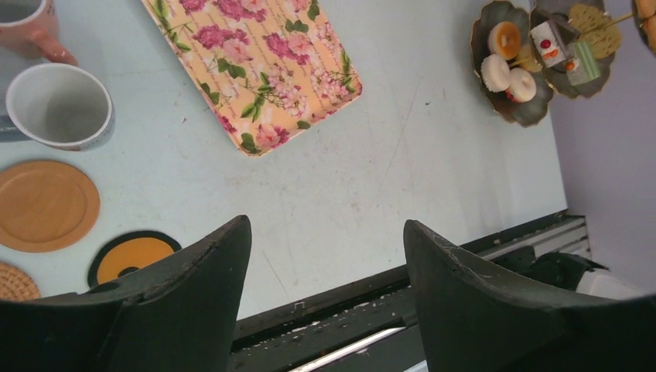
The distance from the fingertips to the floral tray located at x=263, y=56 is 35.7 centimetres.
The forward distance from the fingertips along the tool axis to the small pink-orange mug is 18.7 centimetres.
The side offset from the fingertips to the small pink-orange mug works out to 23.8 centimetres to the left.
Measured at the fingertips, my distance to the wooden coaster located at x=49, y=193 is 32.4 centimetres.
